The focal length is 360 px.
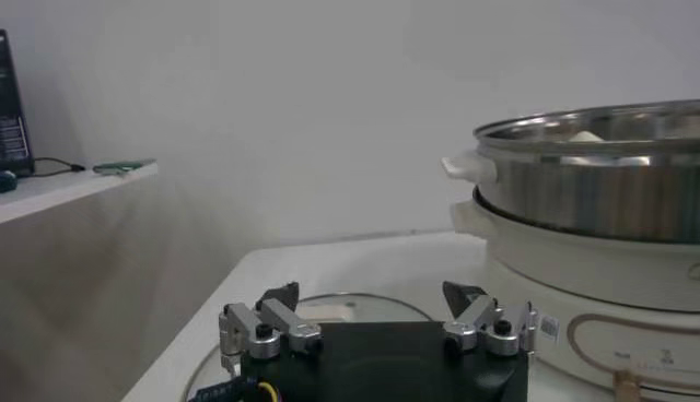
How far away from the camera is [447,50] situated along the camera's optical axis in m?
0.620

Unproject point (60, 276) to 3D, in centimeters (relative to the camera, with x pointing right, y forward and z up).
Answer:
(-68.9, 83.6, -17.0)

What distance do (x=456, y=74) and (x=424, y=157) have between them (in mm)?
155

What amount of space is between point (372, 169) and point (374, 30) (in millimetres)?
247

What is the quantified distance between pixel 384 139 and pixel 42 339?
98.1 centimetres

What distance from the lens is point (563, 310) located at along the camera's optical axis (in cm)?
30.7

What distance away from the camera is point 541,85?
620 millimetres

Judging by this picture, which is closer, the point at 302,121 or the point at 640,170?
the point at 640,170

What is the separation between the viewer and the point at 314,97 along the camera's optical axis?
2.186ft

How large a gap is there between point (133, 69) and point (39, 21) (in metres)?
0.191

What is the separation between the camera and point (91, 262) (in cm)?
81.8

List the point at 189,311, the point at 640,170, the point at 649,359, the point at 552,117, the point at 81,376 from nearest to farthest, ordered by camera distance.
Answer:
1. the point at 640,170
2. the point at 649,359
3. the point at 552,117
4. the point at 189,311
5. the point at 81,376

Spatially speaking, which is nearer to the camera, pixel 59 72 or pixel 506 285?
pixel 506 285

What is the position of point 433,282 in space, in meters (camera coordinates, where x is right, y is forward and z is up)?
(0.119, 0.532, -0.115)

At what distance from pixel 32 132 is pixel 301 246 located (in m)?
0.608

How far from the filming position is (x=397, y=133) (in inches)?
26.38

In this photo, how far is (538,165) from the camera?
0.944 ft

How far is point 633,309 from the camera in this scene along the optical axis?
0.900 ft

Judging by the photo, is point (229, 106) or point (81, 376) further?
point (81, 376)

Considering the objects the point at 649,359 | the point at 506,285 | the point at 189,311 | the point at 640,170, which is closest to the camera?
the point at 640,170

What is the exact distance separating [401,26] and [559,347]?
0.536 m

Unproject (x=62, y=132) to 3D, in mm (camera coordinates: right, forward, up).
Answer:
(-600, 733, 148)

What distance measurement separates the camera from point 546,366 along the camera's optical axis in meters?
0.347
